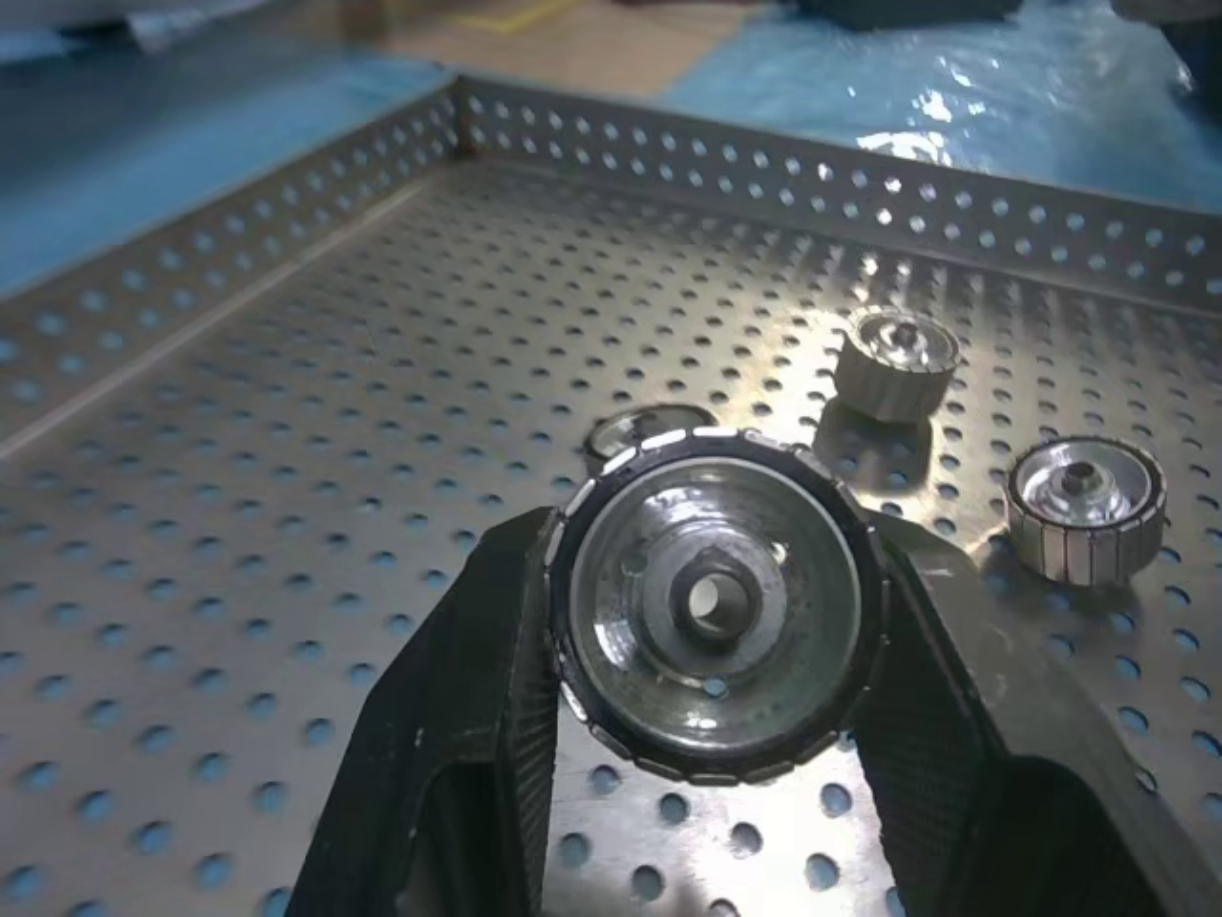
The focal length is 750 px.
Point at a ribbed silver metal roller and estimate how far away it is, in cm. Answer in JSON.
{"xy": [1083, 495], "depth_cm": 19.4}
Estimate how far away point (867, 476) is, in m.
0.23
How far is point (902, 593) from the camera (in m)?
0.08
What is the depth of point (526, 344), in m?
0.28
